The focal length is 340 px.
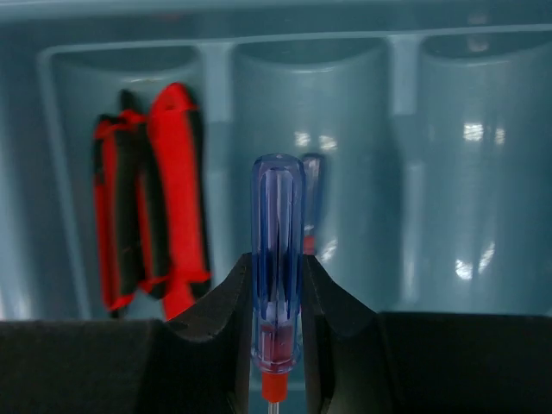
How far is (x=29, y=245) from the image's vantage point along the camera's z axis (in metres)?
0.206

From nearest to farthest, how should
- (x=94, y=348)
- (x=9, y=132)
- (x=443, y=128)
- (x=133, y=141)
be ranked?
(x=94, y=348) → (x=9, y=132) → (x=133, y=141) → (x=443, y=128)

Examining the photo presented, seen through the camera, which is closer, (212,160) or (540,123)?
(212,160)

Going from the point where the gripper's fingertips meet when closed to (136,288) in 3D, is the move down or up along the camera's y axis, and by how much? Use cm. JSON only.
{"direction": "down", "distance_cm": 3.7}

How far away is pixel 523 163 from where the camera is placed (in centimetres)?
25.6

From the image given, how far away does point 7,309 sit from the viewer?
0.669ft

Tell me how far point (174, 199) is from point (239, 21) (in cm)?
12.5

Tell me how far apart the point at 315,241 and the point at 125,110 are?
6.93 inches

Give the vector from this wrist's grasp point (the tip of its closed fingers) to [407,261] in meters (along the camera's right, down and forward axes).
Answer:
(0.091, 0.013, 0.087)

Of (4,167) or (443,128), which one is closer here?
(4,167)

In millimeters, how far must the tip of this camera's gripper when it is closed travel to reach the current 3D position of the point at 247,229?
89

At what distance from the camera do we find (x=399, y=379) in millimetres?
46

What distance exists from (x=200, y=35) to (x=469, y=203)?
236 millimetres

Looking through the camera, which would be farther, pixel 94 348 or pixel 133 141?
pixel 133 141

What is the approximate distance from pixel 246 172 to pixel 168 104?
0.238ft

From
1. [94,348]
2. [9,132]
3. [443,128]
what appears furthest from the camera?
[443,128]

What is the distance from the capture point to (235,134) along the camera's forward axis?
232 millimetres

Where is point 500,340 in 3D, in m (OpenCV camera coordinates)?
(0.022, 0.013, 0.033)

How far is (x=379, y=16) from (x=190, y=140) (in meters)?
0.145

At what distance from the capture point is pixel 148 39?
0.217m

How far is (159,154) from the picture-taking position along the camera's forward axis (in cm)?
24.0

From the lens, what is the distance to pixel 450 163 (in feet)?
0.868

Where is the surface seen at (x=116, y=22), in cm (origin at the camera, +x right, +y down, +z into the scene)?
(-9.7, -11.0, 19.8)

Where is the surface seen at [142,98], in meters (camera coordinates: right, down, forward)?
(-0.102, -0.082, 0.250)

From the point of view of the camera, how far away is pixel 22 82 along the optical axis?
19.7cm

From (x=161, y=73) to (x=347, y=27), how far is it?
0.446ft

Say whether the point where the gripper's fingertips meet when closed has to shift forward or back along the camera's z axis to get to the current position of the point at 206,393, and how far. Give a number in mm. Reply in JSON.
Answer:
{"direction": "back", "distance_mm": 82}
